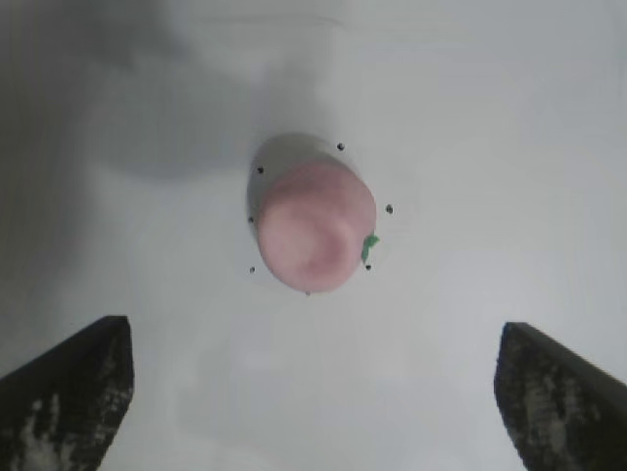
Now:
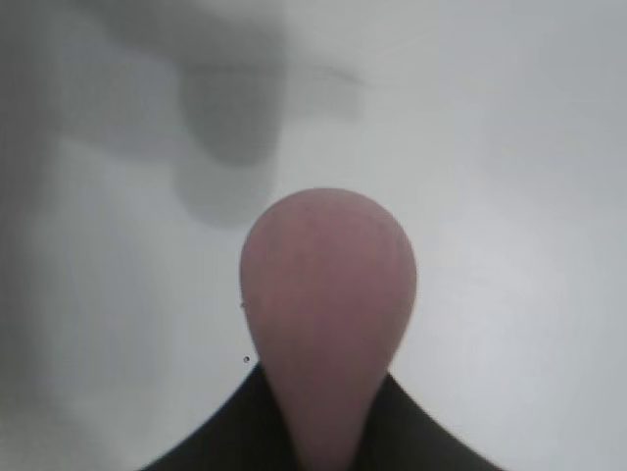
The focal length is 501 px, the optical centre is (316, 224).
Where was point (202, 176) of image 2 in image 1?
[205, 103]
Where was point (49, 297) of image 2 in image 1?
[67, 220]
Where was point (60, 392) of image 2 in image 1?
[73, 312]
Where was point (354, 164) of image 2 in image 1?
[339, 89]
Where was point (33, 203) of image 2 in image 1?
[56, 132]
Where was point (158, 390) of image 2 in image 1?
[163, 308]
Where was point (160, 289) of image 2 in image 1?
[166, 211]
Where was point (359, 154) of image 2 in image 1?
[344, 80]
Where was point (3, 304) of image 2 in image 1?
[25, 228]
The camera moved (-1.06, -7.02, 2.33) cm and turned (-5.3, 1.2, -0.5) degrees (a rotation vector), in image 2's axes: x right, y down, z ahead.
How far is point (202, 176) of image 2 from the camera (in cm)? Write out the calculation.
Match in image 1: (205, 103)
Lens distortion: small
Without the rotation = (205, 103) rotated by (5.3, -1.2, 0.5) degrees = (192, 51)
Shift in y = 51 - 176 = -125 px
Pixels from centre = 51 - 224 = -173 px
Depth = (focal length * move down - pixels from centre * move ahead) / shift = (501 * (-7.02) - (-173) * 2.33) / (-125) = (-3517.02 - (-403.09)) / (-125) = -3113.93 / (-125) = 24.9 cm
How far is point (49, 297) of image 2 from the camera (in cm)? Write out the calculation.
Match in image 1: (67, 220)
Lens distortion: small
Without the rotation = (67, 220) rotated by (5.3, -1.2, 0.5) degrees = (53, 171)
Shift in y = 171 - 297 = -126 px
Pixels from centre = 171 - 224 = -53 px
Depth = (focal length * move down - pixels from centre * move ahead) / shift = (501 * (-7.02) - (-53) * 2.33) / (-126) = (-3517.02 - (-123.49)) / (-126) = -3393.53 / (-126) = 26.9 cm
